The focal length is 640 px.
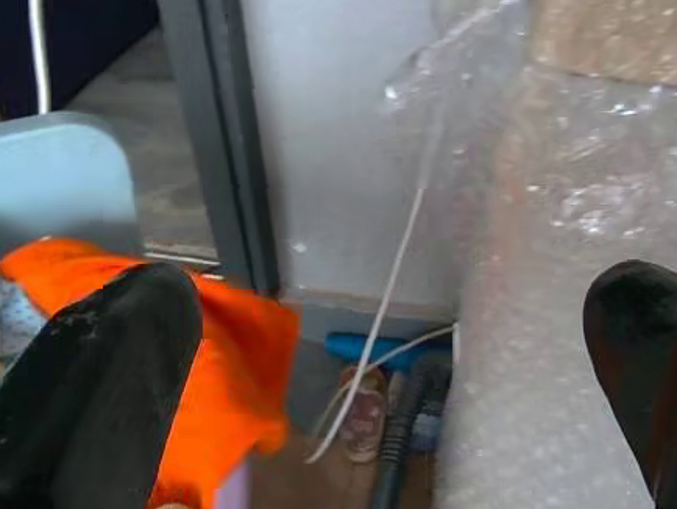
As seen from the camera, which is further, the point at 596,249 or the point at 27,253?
the point at 27,253

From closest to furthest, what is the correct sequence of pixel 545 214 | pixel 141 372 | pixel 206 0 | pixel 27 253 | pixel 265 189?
pixel 141 372, pixel 545 214, pixel 27 253, pixel 206 0, pixel 265 189

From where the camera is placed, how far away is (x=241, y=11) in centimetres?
77.5

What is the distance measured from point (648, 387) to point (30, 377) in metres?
0.076

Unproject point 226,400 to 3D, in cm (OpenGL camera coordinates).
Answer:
(-5.4, -7.1, -30.5)

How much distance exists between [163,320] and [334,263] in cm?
90.0

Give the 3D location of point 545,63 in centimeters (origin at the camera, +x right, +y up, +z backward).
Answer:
(6.0, 5.5, -17.7)

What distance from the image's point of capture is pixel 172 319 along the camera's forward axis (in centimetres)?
9.4

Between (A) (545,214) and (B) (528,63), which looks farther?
(A) (545,214)

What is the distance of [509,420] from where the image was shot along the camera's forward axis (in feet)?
0.905

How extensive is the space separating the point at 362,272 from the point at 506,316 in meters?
0.743

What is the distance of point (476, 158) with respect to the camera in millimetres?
217

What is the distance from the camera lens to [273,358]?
14.29 inches

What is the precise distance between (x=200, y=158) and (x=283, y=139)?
0.117 metres

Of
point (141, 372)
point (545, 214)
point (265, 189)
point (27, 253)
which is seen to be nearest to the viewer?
point (141, 372)

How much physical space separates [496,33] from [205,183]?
741 mm

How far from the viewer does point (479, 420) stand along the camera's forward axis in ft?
0.958

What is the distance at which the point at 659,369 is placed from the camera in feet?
0.259

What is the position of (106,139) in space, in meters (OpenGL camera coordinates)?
(-0.157, 0.078, -0.427)

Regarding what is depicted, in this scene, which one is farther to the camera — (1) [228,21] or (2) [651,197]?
(1) [228,21]

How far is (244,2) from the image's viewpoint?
76.7 cm

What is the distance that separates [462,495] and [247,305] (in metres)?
0.163

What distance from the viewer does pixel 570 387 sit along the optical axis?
0.797 ft
